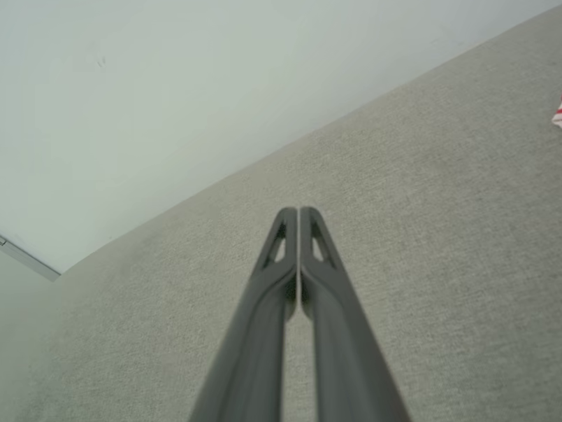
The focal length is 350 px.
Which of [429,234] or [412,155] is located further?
[412,155]

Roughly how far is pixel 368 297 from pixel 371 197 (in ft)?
0.32

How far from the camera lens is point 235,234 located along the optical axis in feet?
1.26

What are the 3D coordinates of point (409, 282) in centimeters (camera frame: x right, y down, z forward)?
(8.4, 4.6, 22.2)

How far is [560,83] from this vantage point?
265mm

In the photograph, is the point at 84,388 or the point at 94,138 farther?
the point at 94,138

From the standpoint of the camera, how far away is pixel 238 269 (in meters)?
0.34

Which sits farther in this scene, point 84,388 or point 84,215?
point 84,215

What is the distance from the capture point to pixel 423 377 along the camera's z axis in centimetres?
18.4

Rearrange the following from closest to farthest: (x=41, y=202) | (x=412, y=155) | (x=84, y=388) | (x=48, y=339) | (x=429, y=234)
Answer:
(x=429, y=234) < (x=412, y=155) < (x=84, y=388) < (x=48, y=339) < (x=41, y=202)

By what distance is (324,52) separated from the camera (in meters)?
0.59

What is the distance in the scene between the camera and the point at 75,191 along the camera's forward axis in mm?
862

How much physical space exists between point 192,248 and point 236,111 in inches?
13.84

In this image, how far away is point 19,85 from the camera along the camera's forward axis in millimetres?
690

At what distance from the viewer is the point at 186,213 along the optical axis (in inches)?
20.66

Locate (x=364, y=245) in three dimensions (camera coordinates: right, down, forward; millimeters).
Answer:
(64, 26, 263)

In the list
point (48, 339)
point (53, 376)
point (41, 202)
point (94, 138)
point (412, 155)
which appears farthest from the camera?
point (41, 202)

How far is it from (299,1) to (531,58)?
14.56 inches

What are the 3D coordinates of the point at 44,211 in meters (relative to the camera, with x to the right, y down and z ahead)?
(-0.626, -0.001, 0.918)

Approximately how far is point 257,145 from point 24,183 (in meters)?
0.61

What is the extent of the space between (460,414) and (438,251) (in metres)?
0.10

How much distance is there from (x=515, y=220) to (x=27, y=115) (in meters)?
0.89

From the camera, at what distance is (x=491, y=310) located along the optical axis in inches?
7.29
